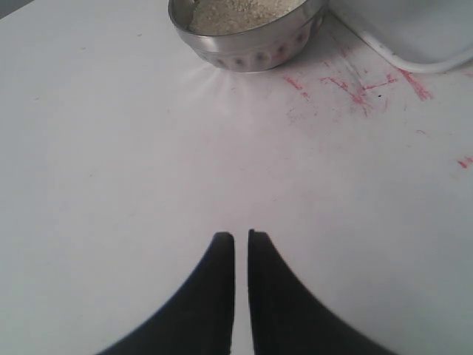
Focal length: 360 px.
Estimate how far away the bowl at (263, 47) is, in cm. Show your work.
True size ≈ 12.6 cm
Opposite edges: (179, 35), (310, 35)
Size in pixels = 310 - 179 = 131 px
Depth = focal length × true size / size in pixels = 360 × 12.6 / 131 = 34.6 cm
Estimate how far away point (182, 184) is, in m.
0.36
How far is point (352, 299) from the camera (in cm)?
25.6
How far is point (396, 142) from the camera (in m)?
0.32
